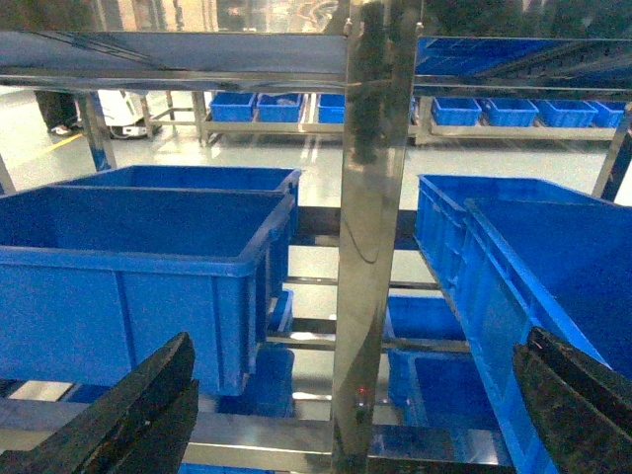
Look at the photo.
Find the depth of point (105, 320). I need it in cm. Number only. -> 43.1
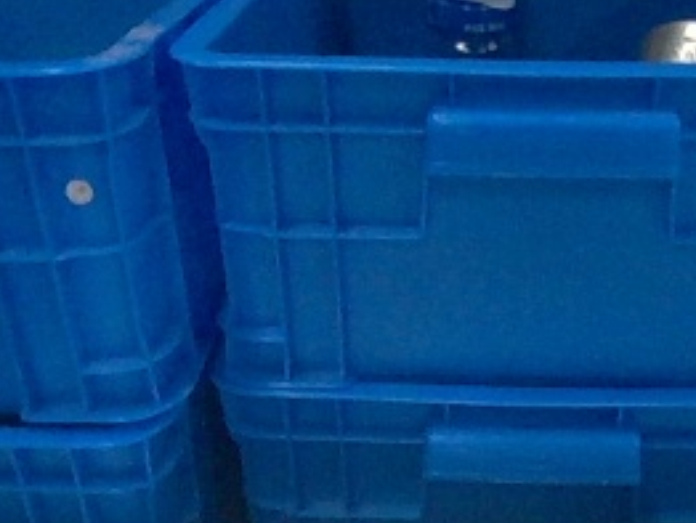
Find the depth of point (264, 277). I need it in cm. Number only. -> 49.4
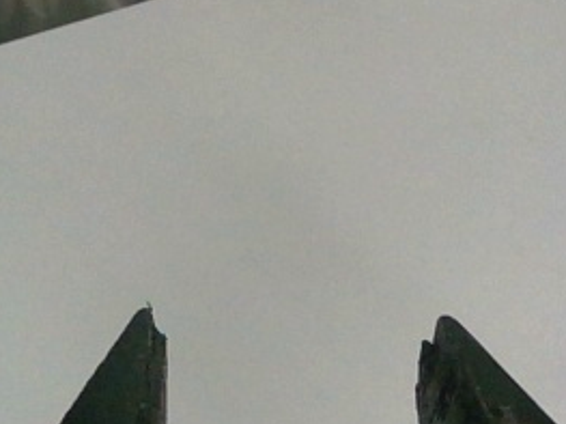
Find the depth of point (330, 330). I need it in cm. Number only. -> 44.4
